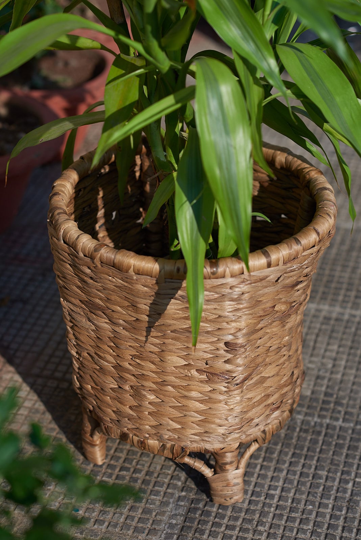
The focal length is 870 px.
**Question:** Does the basket leg @ (230,475) measure wider than 5.2 cm across? Reply YES or NO.
**Answer:** NO.

**Question:** Can you estimate how long the woven basket planter is?
**Answer:** 37.0 cm.

**Question:** Is it the long green leaf @ (194,225) or the basket leg @ (230,475) that's closer to the camera?
**Answer:** The long green leaf.

**Question:** Figure out the length of the braided basket rim @ (212,266).
**Answer:** 27.1 cm.

**Question:** need width of the woven basket planter
**Answer:** 24.6 cm.

**Question:** What's the depth to the braided basket rim @ (212,266)?
**Answer:** 79.3 cm.

